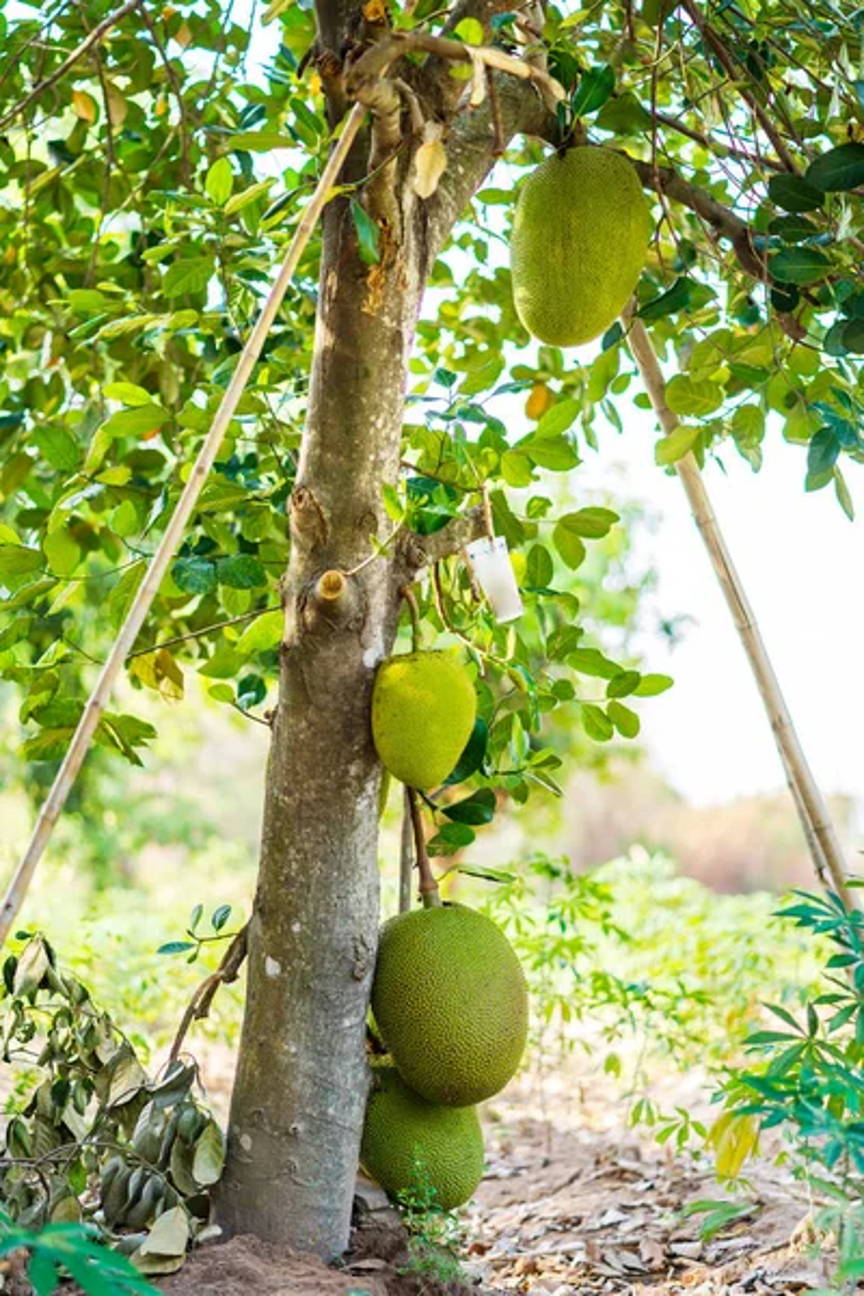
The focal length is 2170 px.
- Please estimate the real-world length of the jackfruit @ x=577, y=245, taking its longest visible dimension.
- 0.33 m.
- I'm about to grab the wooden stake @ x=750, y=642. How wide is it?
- 0.03 m.
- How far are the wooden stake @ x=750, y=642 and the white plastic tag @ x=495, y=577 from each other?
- 0.62 m.
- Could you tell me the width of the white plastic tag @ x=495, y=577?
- 0.06 m.
